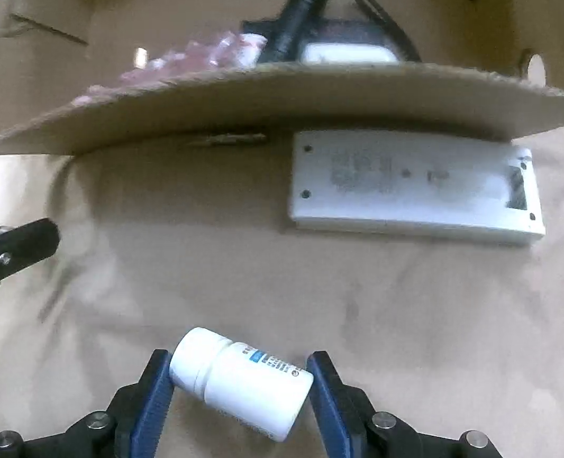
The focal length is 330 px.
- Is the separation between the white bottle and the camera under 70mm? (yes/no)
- no
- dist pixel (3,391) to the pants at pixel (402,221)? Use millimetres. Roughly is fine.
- I don't see any pants in this image.
